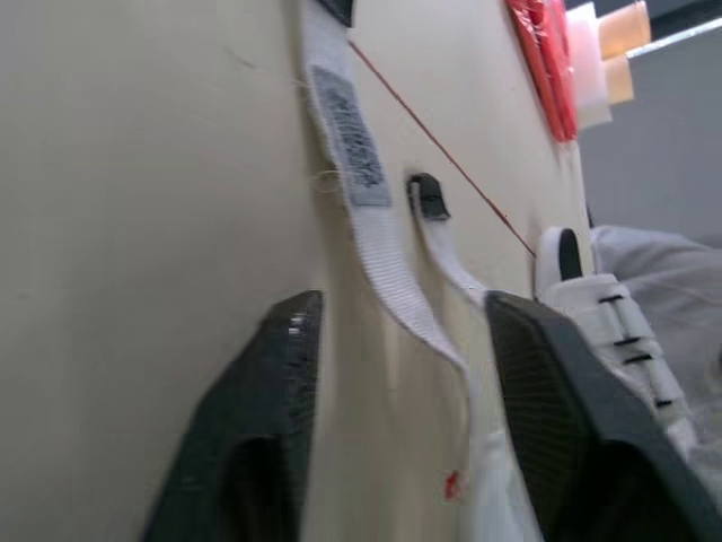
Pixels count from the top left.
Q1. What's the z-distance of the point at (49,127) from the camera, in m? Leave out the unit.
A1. 0.067

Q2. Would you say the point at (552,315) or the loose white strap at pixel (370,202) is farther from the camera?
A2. loose white strap at pixel (370,202)

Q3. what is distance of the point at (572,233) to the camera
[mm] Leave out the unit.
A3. 335

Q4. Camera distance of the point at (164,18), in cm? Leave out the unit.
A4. 8.7

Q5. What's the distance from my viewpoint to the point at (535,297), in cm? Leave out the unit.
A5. 29.9

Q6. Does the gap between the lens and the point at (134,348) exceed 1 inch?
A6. Yep.

